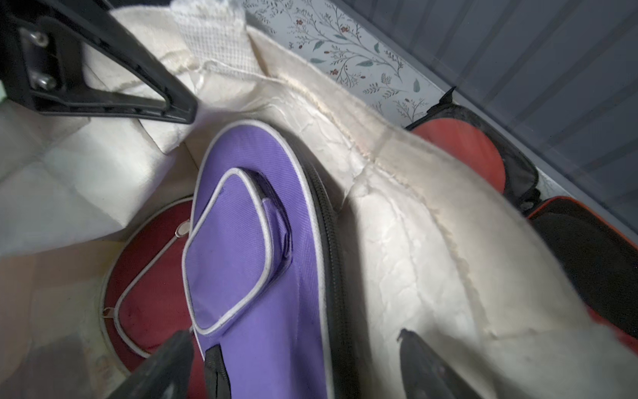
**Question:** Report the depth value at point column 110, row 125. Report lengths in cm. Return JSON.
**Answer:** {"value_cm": 14}

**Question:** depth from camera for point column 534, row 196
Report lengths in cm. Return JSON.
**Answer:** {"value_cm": 37}

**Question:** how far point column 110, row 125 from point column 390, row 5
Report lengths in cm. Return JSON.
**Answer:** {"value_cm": 53}

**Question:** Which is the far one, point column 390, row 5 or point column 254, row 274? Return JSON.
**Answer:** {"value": "point column 390, row 5"}

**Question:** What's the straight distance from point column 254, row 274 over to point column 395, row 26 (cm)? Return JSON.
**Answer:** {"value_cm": 54}

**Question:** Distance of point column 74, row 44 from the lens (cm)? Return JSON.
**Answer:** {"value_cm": 11}

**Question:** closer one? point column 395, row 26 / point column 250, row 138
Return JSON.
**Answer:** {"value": "point column 250, row 138"}

